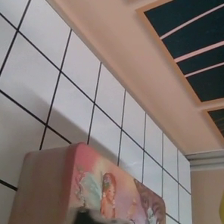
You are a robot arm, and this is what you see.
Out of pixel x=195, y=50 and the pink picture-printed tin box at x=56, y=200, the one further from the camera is pixel x=195, y=50.
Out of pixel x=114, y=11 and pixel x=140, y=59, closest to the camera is pixel x=114, y=11.
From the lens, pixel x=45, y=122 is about 42.0 centimetres away.
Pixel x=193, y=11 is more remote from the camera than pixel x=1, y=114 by 16.9 centimetres.
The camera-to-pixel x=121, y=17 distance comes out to 54.6 centimetres.
